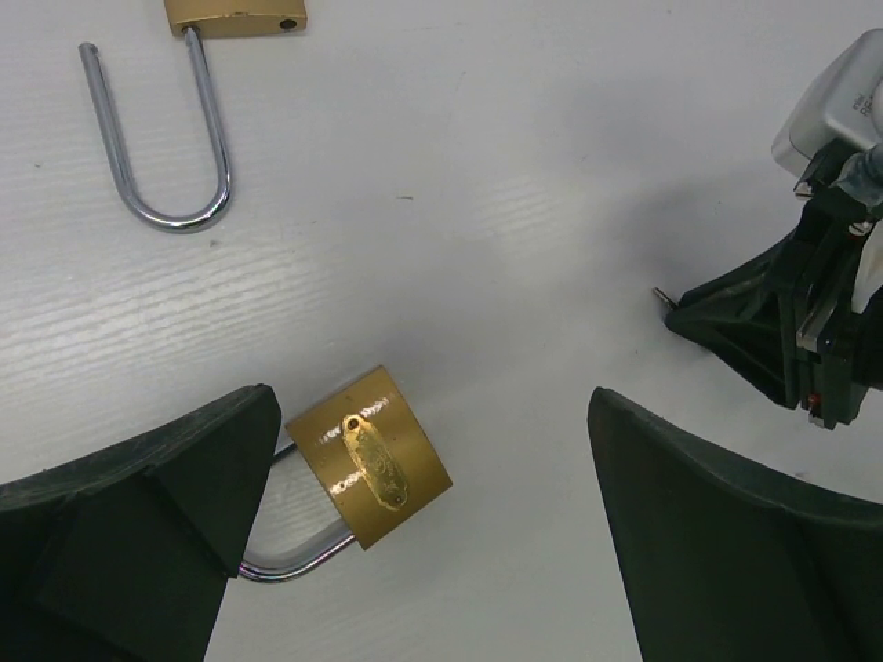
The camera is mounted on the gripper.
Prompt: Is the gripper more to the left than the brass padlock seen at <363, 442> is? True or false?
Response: false

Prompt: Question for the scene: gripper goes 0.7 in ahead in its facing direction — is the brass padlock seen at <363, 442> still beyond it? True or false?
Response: true

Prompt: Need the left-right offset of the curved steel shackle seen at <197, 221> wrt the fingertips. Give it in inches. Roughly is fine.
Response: 4 in left, more or less.

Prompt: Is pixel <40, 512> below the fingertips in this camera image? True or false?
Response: True.

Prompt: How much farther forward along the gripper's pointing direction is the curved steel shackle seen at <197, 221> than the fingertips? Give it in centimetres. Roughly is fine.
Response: About 10 cm.

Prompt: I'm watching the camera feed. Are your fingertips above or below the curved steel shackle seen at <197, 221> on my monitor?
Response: The fingertips appear below the curved steel shackle seen at <197, 221> in the photo.

